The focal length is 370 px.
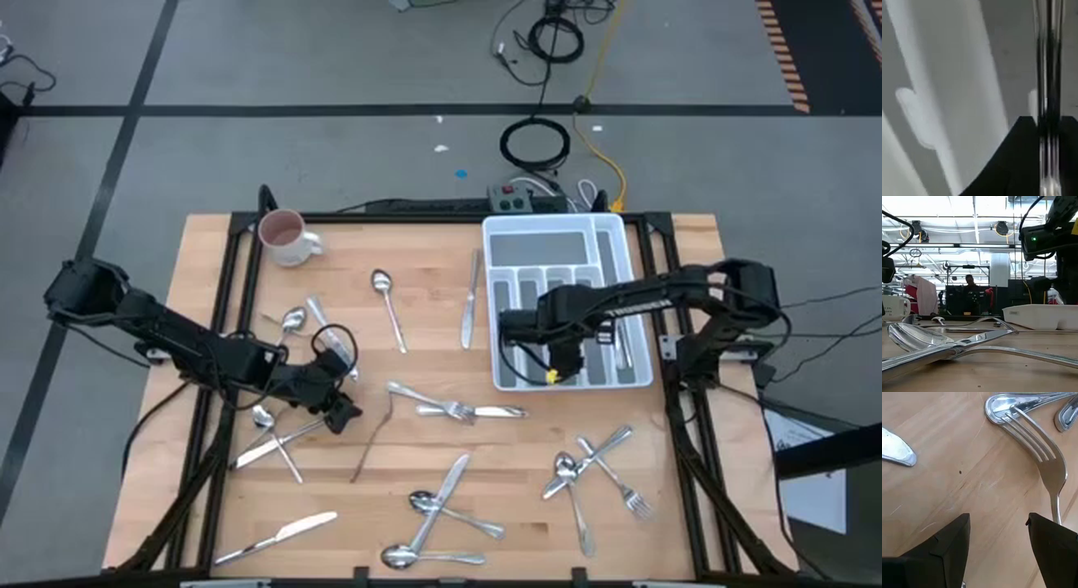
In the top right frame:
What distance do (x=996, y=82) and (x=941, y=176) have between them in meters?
0.082

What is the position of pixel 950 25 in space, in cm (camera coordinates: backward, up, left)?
(-13.0, 2.6, 1.0)

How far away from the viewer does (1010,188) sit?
0.214ft

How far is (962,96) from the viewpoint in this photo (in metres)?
0.154

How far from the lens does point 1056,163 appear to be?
87mm

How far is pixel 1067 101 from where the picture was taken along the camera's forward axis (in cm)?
14.4

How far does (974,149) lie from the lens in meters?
0.178

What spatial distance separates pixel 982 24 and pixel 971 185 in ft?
0.237

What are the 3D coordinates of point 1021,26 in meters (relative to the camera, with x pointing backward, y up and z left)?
(-0.124, 0.025, -0.014)

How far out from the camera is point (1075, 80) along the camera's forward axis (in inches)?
5.35

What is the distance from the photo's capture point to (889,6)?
0.424 ft

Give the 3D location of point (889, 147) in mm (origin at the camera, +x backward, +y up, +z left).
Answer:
(-192, -25, 46)

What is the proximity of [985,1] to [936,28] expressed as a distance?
22 millimetres

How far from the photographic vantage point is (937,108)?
161 millimetres

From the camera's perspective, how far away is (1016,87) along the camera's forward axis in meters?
0.145
